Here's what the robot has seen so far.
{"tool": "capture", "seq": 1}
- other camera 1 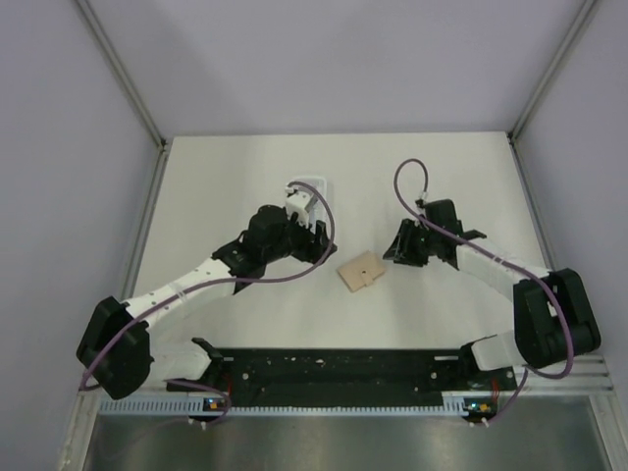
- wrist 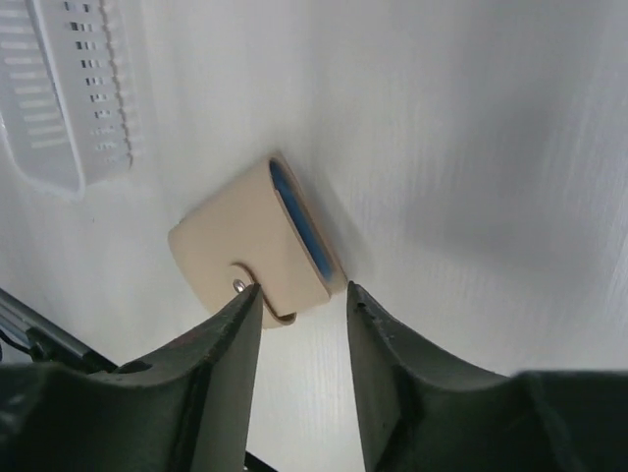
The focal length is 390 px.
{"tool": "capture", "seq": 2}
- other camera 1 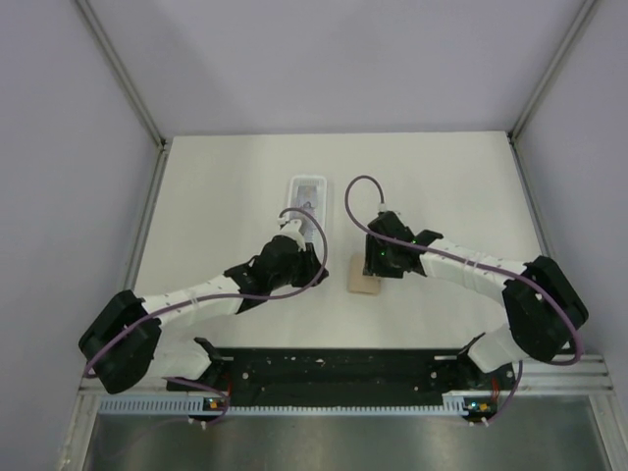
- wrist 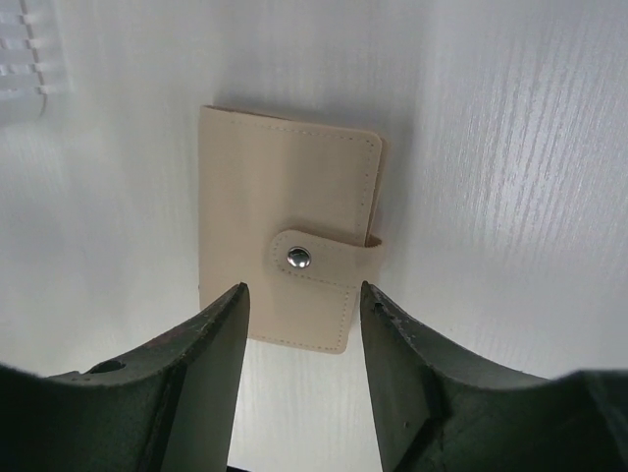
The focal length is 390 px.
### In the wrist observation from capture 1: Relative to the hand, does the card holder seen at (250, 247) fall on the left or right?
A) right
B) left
B) left

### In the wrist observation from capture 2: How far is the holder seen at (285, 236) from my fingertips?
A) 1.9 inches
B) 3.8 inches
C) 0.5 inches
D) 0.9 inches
D) 0.9 inches

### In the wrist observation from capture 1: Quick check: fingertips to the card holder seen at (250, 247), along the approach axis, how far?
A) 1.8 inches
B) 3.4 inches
A) 1.8 inches

